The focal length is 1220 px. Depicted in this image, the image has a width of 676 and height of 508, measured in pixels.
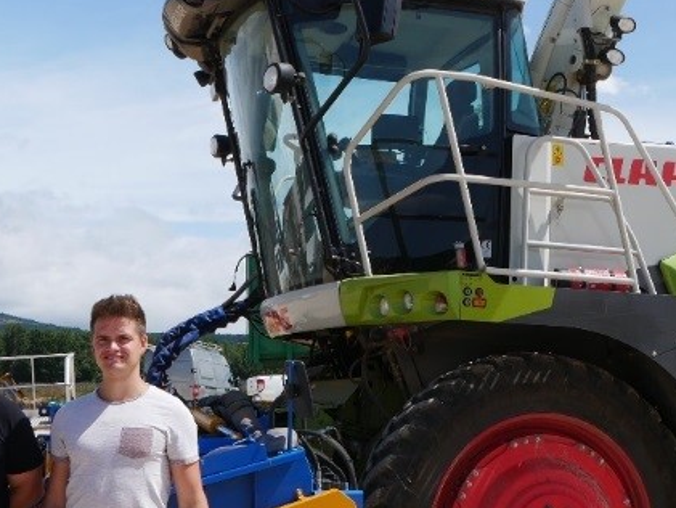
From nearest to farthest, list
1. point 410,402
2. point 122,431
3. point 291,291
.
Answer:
point 122,431, point 410,402, point 291,291

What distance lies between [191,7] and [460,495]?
262cm

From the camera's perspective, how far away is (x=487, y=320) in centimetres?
489

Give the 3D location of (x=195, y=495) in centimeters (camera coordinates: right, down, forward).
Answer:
(-42, 72, 368)

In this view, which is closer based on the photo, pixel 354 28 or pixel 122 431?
pixel 122 431

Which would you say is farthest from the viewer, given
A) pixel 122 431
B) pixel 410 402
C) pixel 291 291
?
pixel 291 291

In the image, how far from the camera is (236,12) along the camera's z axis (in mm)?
5952

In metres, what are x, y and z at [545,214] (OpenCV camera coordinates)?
(0.95, -0.18, 5.58)

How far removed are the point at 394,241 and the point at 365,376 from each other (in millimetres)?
691

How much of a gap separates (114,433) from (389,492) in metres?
1.47

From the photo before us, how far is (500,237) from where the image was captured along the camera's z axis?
5.62 m

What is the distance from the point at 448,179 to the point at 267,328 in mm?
1749

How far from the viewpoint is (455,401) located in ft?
16.1

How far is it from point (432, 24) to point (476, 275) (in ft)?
4.58

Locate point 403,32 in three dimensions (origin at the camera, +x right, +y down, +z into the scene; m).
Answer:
(0.31, -1.01, 5.67)

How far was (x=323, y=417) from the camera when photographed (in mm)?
5988

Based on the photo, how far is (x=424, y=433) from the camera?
4824 mm

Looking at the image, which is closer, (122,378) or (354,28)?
(122,378)

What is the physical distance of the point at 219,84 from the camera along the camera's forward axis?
21.6 feet

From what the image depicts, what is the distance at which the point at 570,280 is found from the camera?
5587mm

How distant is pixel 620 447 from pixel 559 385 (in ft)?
1.27

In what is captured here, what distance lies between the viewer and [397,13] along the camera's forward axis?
479 cm
